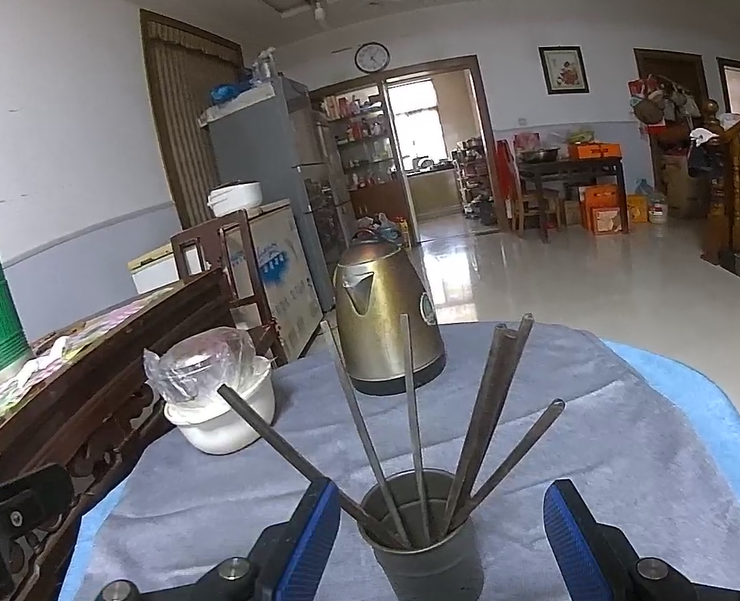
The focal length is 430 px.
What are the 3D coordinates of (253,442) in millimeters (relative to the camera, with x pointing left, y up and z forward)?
(176, -201, 584)

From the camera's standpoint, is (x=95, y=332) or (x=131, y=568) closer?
(x=131, y=568)

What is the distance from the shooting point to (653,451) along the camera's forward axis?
0.343 metres

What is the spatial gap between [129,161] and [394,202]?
10.111ft

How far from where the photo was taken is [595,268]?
273.4 cm

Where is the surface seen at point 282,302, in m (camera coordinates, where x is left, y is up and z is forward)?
(0.489, -0.003, 2.341)

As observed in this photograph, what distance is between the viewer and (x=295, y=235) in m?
2.759

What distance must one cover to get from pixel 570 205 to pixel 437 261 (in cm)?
164.3

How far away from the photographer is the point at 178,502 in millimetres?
491

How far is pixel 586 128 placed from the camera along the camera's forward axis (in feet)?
13.211

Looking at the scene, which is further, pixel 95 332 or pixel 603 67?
pixel 603 67

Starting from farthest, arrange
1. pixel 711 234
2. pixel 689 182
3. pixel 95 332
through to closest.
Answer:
pixel 689 182 → pixel 711 234 → pixel 95 332

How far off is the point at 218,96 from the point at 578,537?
3.277 meters

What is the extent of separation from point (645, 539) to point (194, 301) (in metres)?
0.947

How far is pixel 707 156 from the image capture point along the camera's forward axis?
210.3 centimetres

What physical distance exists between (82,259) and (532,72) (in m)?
4.436

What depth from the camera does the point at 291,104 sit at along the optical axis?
2.889 meters

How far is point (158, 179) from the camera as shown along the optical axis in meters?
2.335

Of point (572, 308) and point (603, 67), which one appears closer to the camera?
point (572, 308)

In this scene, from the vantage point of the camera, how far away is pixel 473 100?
173.28 inches

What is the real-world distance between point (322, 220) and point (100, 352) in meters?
2.686

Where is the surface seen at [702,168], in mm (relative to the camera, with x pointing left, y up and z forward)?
(-2198, 1042, 2179)

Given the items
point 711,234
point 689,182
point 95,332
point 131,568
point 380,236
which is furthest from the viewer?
point 689,182
